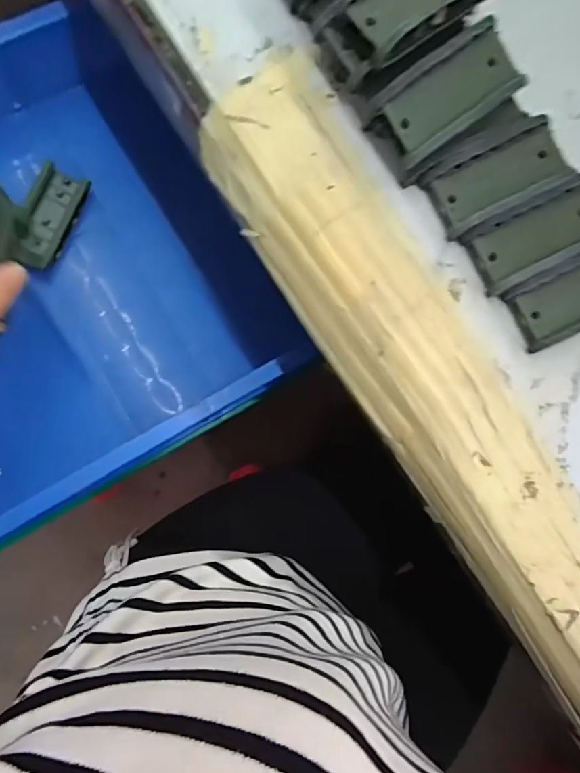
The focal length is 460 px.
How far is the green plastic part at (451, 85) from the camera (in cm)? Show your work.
Endpoints: (394, 145), (506, 51)
Physical size: about 8.8 cm
Apparent size = sqrt((506 - 394)^2 + (145 - 51)^2) = 146 px
Distance from the camera = focal length * physical size / apparent size = 460 * 8.8 / 146 = 27.7 cm
